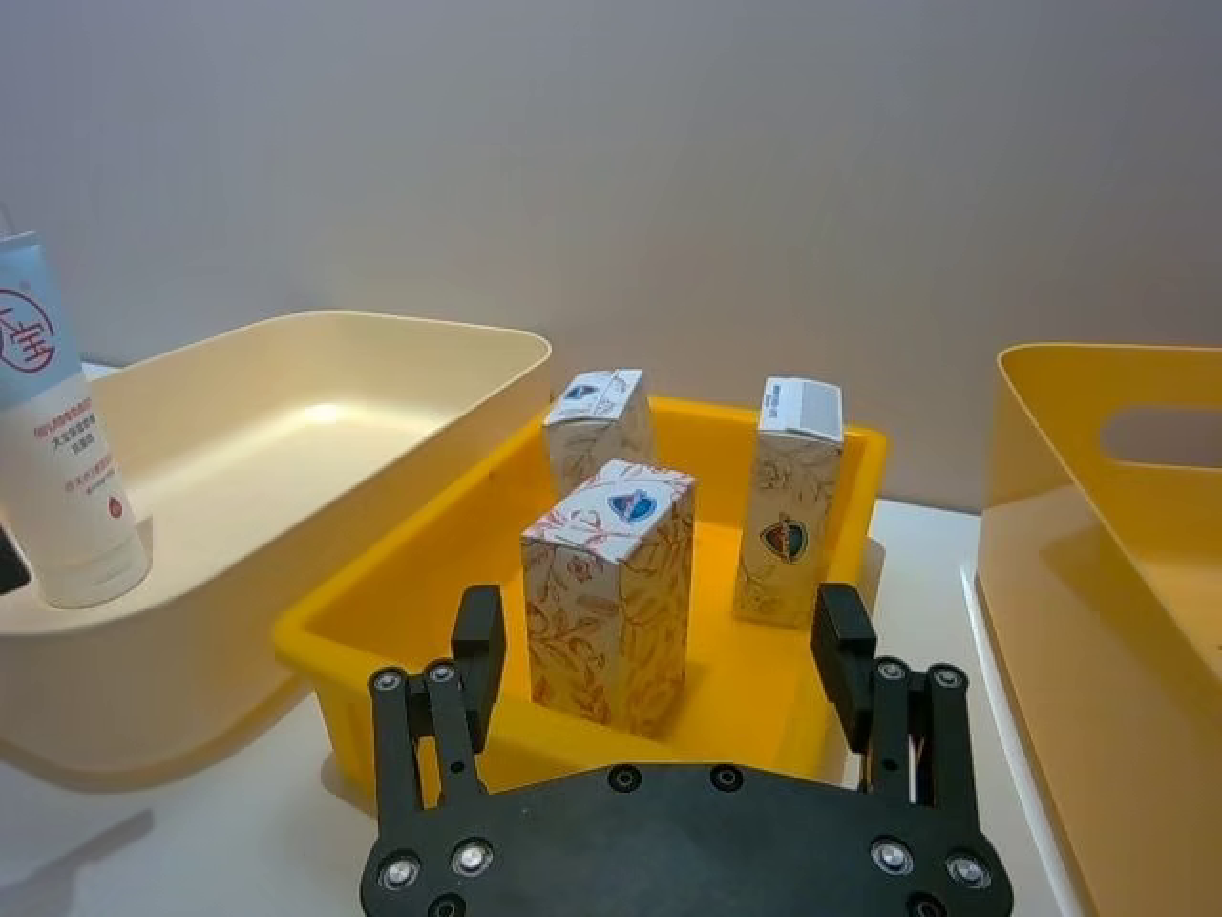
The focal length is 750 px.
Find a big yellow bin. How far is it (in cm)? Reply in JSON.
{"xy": [753, 707], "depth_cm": 30.6}
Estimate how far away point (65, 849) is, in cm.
25.8
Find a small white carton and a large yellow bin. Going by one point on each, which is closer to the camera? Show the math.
Small white carton: pixel (799, 440), depth ≈ 30.2 cm
Large yellow bin: pixel (1100, 545), depth ≈ 21.3 cm
Comparison: 21.3 < 30.2
Closer to the camera: large yellow bin
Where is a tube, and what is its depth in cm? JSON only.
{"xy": [65, 507], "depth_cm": 35.3}
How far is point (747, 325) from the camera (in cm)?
45.2
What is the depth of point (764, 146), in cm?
40.4
